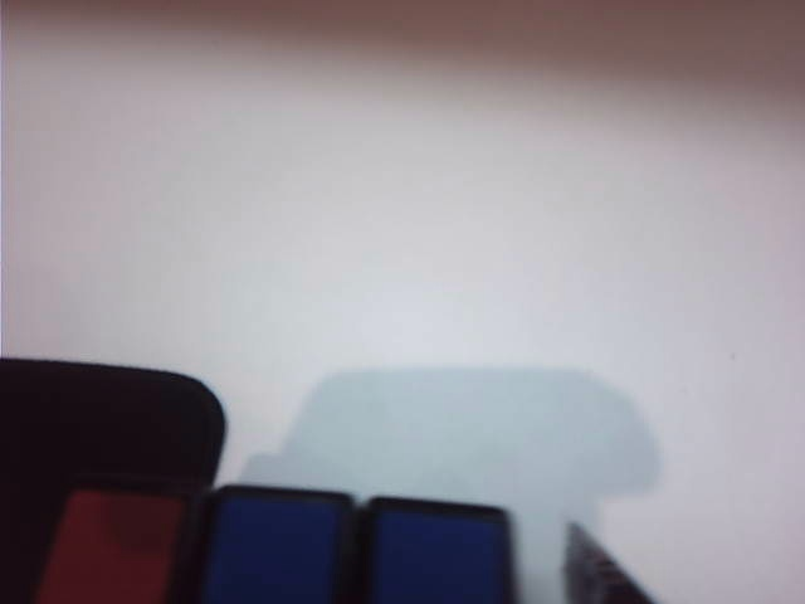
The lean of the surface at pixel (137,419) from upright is 89°.
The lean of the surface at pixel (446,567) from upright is 82°.
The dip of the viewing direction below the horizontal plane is 61°.
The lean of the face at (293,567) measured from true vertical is 84°.
